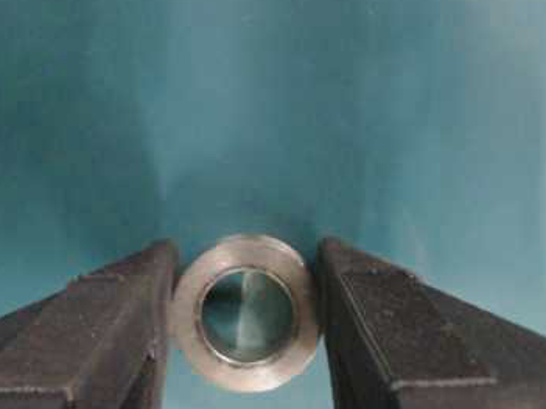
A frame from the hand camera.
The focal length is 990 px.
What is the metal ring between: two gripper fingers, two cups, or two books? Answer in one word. Fingers
Is the washer near [246, 311] or pixel [495, 346] the nearer one? Answer in JSON. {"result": "pixel [495, 346]"}
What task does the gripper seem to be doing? It seems to be grasping or letting go of a round metal ring.
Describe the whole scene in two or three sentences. Two dark gripper fingers reach in from the bottom corners, with a shiny silvery ring between them. Behind them is a smooth blue-green surface that looks paler towards the right. The picture is a little blurry, and nothing else stands out in it.
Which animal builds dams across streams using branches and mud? The beaver
